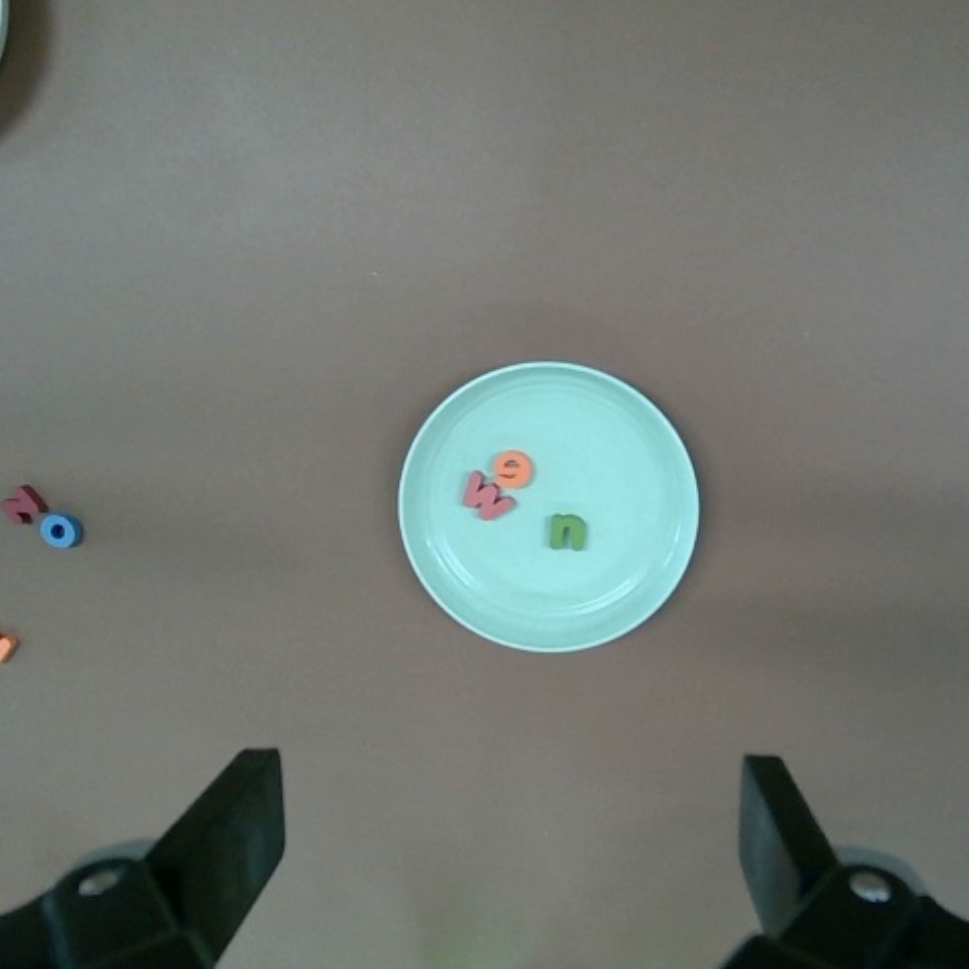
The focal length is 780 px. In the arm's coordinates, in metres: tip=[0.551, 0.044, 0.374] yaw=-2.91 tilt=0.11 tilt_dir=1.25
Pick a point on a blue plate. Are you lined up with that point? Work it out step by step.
Blue plate: at (612, 465)
Spot straight below the gripper: (581, 459)
Offset right in the picture ≈ 0.021 m
Offset up in the picture ≈ -0.004 m
Picture right, in the arm's axes = (cos(yaw), sin(yaw)) = (cos(-2.91), sin(-2.91)) = (-0.973, -0.230)
Picture up, in the arm's axes = (-sin(yaw), cos(yaw)) = (0.230, -0.973)
Move = offset right × picture right + offset up × picture up = 0.021 × (-0.973, -0.230) + (-0.004) × (0.230, -0.973) = (-0.021, -0.001) m
Goal = tip + move = (0.551, 0.044) + (-0.021, -0.001) = (0.530, 0.043) m
Distance to move = √((-0.021)² + (-0.001)²) = 0.021 m
Lined up (within 0.02 m)? 0.021 ≥ 0.02, so no
